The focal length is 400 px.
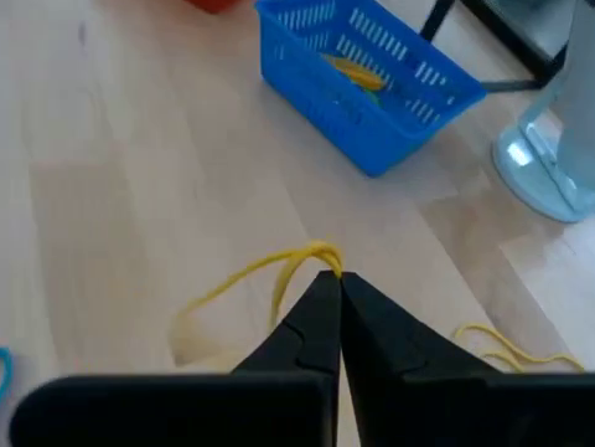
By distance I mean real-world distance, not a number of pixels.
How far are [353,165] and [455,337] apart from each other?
0.448 feet

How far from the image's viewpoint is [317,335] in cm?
6.9

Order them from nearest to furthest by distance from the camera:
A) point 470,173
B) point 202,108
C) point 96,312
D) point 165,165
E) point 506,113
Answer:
point 96,312 < point 165,165 < point 202,108 < point 470,173 < point 506,113

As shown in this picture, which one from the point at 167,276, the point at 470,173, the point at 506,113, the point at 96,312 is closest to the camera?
the point at 96,312

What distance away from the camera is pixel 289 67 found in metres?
0.29

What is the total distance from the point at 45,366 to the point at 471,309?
0.767 ft

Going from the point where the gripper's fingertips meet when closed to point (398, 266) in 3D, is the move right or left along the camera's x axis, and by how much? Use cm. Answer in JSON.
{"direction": "right", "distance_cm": 5.2}

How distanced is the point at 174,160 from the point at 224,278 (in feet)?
0.28

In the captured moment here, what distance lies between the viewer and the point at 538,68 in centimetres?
47.4

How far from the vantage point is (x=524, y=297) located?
0.27 meters

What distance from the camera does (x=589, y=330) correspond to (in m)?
0.27

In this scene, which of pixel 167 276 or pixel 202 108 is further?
pixel 202 108

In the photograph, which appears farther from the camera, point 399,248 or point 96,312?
point 399,248

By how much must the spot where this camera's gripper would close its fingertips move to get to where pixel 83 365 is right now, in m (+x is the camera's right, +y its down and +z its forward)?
(-0.106, 0.044, 0.068)

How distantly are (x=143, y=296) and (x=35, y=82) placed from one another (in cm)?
16.5

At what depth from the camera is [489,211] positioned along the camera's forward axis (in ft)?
1.03

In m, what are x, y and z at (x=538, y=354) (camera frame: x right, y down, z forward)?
(0.152, 0.082, 0.249)

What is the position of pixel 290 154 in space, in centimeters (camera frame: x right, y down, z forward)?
(-0.5, -4.9, 28.7)

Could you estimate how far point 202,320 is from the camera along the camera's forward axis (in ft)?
0.66

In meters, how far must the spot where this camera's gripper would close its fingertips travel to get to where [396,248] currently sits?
0.17

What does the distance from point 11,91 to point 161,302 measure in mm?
168

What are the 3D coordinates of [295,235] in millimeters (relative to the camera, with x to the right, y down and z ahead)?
(-1, 7, 248)

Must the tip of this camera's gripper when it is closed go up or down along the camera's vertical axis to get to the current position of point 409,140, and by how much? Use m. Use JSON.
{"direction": "up", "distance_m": 0.068}

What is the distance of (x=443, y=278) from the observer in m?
0.26

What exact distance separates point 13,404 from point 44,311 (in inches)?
1.55

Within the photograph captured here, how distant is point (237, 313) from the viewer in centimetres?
20.9

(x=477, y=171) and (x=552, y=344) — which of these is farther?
(x=477, y=171)
